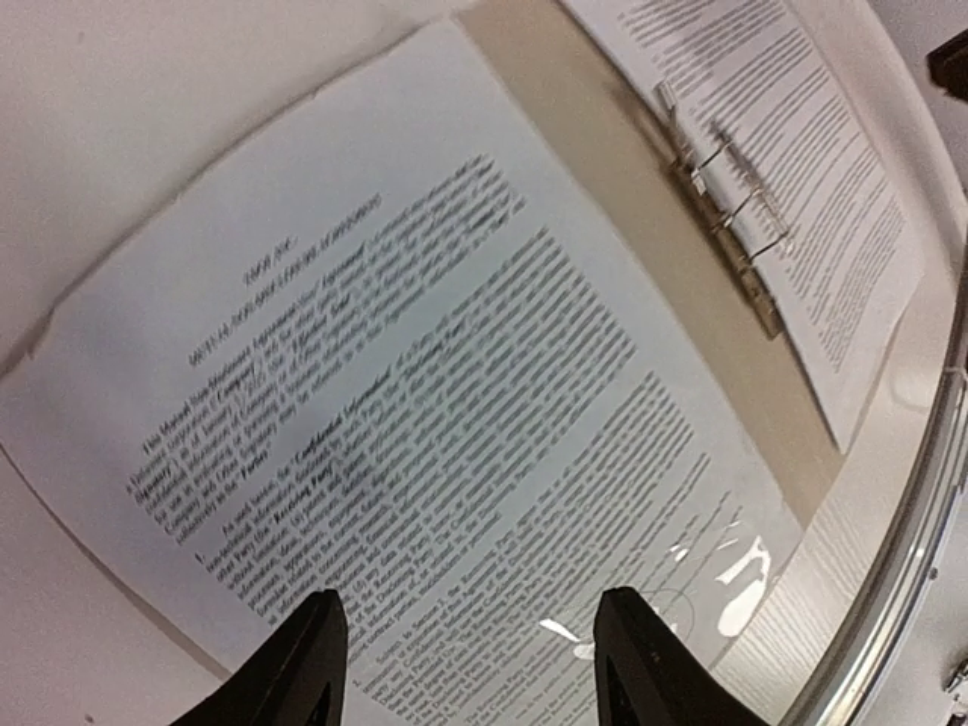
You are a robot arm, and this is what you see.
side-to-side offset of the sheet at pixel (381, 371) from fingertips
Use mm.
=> 27mm to the left
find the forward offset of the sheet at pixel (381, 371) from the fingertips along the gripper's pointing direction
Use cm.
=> 7.9cm
